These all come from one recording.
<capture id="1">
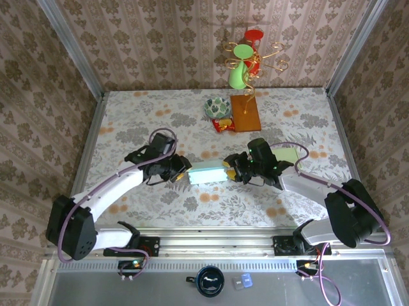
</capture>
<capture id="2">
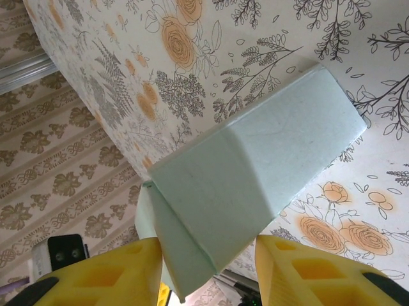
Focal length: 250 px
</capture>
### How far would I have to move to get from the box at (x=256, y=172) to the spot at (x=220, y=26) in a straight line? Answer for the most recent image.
It comes to 10.6 cm.

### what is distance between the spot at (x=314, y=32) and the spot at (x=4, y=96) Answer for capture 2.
Around 81.7 cm, point to point.

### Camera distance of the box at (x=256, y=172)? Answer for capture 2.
9.8 cm, roughly.

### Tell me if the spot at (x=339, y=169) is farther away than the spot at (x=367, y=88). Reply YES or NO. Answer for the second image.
YES

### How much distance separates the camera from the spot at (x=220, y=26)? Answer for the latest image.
15.6 cm or so.

